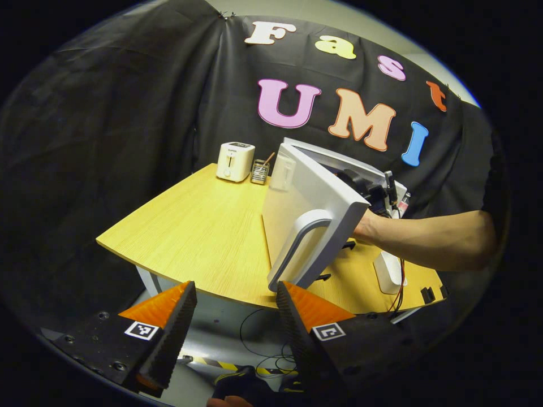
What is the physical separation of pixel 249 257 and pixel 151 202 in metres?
0.32

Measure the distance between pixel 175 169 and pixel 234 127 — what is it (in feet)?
1.28

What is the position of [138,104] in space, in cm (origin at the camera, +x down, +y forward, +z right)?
(-39.6, 40.2, -42.8)

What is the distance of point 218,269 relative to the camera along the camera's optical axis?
29.8 cm

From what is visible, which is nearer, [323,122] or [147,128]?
[147,128]

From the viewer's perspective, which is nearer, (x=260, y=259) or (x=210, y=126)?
(x=260, y=259)

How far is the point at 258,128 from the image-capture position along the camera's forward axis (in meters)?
0.85

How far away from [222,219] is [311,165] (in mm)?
287

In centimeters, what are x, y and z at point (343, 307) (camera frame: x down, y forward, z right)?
(22.8, 28.2, 15.4)

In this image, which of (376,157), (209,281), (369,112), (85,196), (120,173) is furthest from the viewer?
(376,157)

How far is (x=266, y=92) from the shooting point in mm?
755

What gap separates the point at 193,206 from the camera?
18.54 inches

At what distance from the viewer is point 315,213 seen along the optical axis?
20.2 cm

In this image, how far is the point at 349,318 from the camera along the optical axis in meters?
0.07

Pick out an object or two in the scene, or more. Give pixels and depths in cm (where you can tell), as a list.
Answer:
- wooden table (193, 237): 35.6 cm
- grey handle (297, 243)
- white box (387, 271)
- white toaster (235, 161): 66.9 cm
- white microwave (368, 172): 47.6 cm

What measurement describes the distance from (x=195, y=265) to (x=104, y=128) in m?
0.53

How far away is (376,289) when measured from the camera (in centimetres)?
34.7

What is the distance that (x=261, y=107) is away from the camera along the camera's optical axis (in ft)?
2.61
